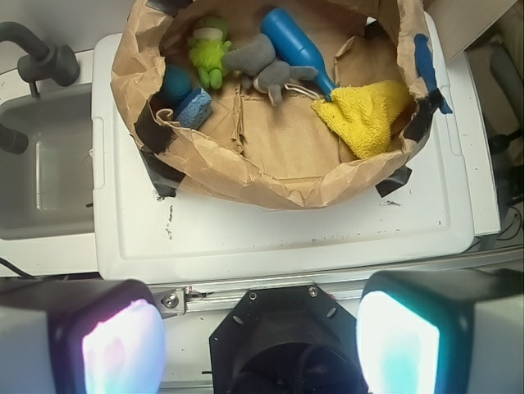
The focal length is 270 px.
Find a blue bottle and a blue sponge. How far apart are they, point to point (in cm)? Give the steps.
Blue bottle: at (294, 46), depth ≈ 26.7 cm
Blue sponge: at (193, 106), depth ≈ 26.5 cm
Difference in the image plane ≈ 11.9 cm
Depth difference = 26.7 − 26.5 = 0.2 cm
Total distance = √(difference in the image plane² + depth difference²) = √(11.9² + 0.2²) = 11.9 cm
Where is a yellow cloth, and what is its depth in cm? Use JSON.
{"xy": [366, 112], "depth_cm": 25.1}
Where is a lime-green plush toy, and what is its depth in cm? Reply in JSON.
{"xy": [208, 53], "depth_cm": 26.6}
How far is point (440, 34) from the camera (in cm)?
28.9
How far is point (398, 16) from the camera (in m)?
0.21
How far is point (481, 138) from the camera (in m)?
0.29
